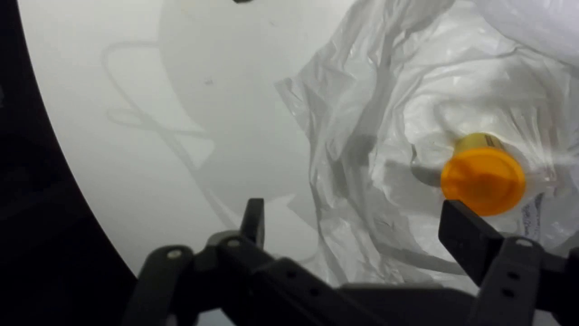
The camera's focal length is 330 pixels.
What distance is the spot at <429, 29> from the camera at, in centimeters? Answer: 24.5cm
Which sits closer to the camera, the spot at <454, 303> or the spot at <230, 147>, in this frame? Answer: The spot at <454, 303>
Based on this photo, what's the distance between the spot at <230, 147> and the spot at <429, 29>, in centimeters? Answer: 23.2cm
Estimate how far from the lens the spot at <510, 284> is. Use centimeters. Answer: 8.8cm
